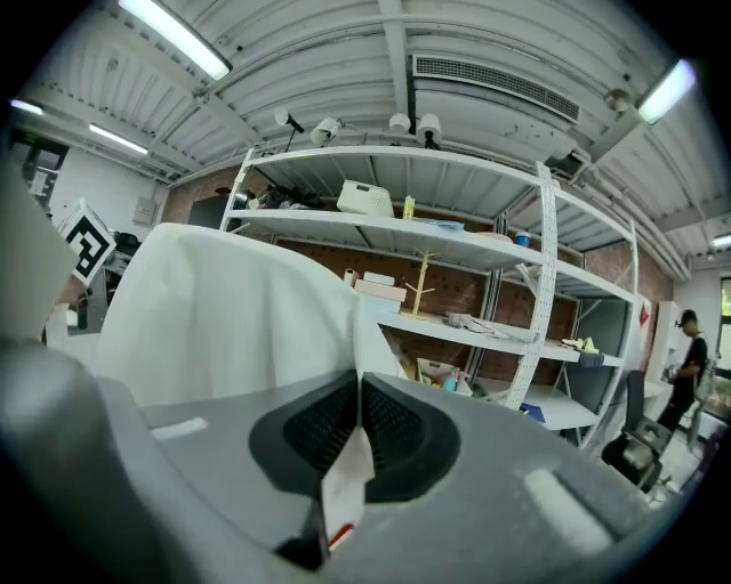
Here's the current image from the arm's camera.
Prompt: Please tell me the depth of pixel (372, 169) as seen from the camera.
Response: I'd say 36.9 in.

Prompt: how far is it pixel (410, 257) to pixel (471, 322)
Response: 28.2 in

Prompt: Depth-wise, how much farther is pixel (237, 216) than pixel (471, 322)?
Response: It's 10.1 in farther away.

Prompt: Checking: how far is pixel (217, 215) from my camera right now?
Response: I'd say 51.2 in.

